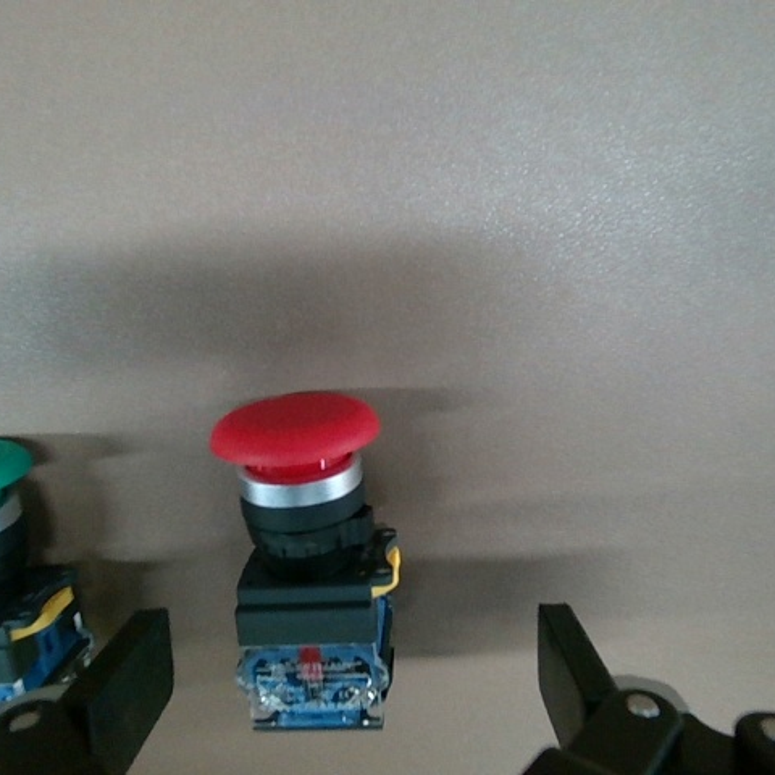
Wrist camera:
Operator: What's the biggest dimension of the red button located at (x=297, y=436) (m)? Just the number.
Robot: 0.039
